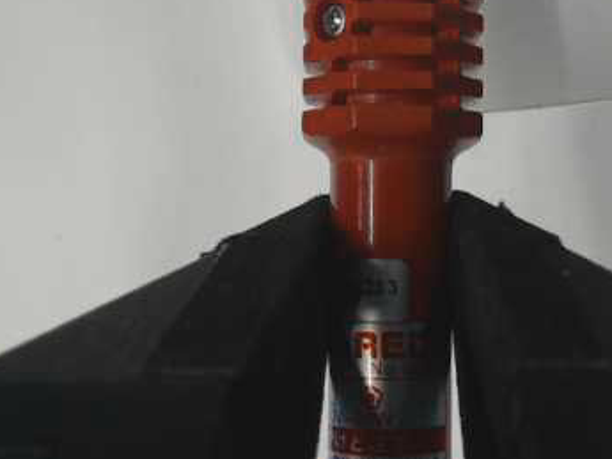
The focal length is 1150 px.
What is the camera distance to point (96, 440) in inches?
3.11

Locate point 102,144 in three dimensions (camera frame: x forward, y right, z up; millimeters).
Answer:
(214, -37, 16)

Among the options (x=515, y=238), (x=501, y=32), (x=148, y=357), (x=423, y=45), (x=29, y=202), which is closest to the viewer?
(x=148, y=357)

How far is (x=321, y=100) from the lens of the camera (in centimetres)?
15.4

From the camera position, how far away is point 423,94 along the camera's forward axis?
148mm

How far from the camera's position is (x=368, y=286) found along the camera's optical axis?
0.148 m

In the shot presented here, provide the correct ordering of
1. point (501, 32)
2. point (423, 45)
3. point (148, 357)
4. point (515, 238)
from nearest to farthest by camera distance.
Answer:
1. point (148, 357)
2. point (515, 238)
3. point (423, 45)
4. point (501, 32)

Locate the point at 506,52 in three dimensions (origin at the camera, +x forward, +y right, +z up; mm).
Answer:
(190, 33, 30)

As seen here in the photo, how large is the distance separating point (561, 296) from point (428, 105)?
0.048 metres

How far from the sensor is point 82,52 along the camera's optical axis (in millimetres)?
210

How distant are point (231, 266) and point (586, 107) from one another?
4.24 inches

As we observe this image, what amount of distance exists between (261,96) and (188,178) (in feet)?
0.067

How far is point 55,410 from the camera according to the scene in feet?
0.270

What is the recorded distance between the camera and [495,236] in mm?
127

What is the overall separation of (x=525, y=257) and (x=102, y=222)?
0.117 meters

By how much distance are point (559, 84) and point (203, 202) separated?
69mm

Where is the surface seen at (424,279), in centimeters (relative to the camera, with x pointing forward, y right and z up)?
(14.9, 1.5, -0.6)

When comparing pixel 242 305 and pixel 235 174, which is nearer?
pixel 242 305

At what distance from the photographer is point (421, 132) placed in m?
0.145

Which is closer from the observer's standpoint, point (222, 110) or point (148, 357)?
point (148, 357)

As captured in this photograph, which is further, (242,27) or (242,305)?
(242,27)

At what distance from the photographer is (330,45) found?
150mm

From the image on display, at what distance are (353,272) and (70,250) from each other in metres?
0.087
